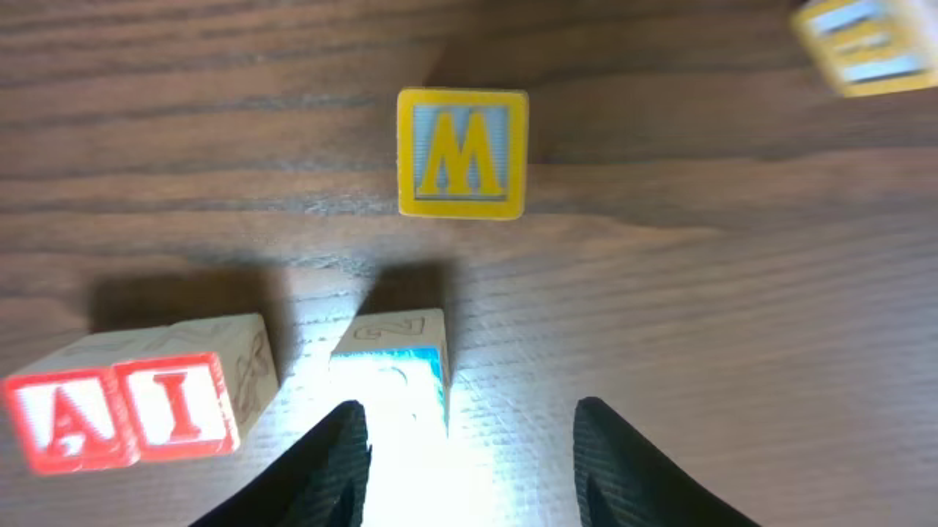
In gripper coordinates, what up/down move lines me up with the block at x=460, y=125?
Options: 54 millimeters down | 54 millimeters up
54 millimeters up
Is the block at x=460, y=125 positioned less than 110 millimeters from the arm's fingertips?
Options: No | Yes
Yes
